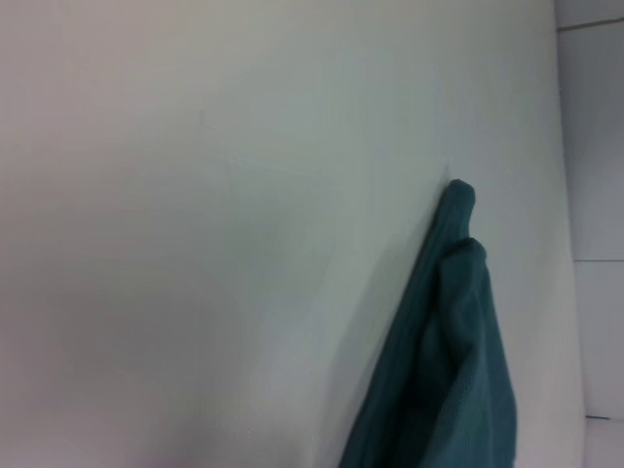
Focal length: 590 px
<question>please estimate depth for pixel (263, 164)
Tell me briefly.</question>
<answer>It's about 6.9 in away.</answer>
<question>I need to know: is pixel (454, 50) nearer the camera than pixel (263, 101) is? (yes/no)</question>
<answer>No</answer>
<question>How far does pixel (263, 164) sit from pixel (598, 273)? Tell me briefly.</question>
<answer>Just about 38.8 in.</answer>
